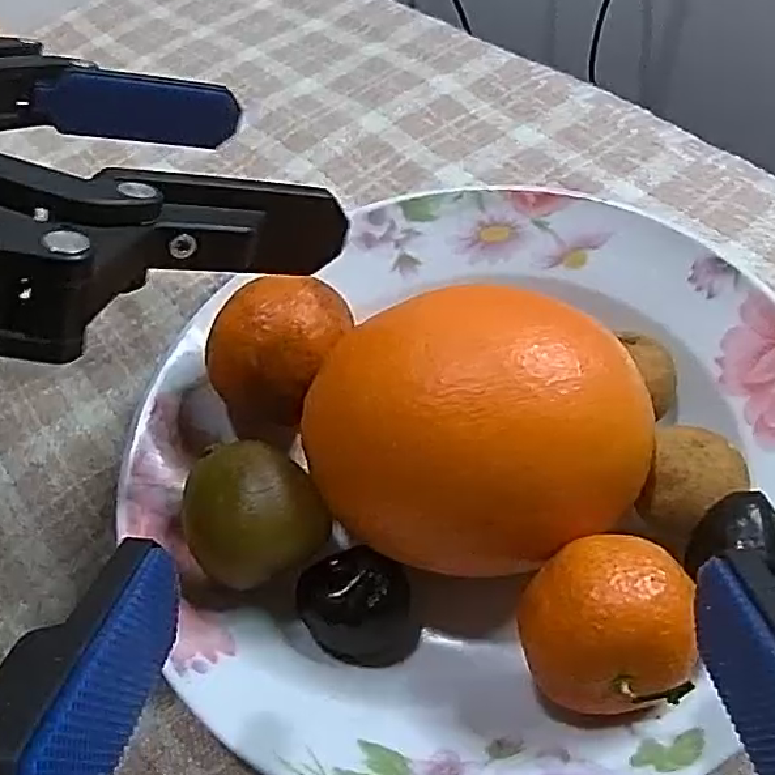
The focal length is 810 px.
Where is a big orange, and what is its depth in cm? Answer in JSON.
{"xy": [478, 429], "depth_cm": 15.2}
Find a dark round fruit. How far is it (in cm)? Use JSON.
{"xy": [356, 593], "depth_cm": 17.0}
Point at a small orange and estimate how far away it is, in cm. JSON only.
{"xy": [609, 605], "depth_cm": 14.0}
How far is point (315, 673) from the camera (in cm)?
16.7
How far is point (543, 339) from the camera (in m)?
0.161
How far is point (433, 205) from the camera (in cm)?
24.1
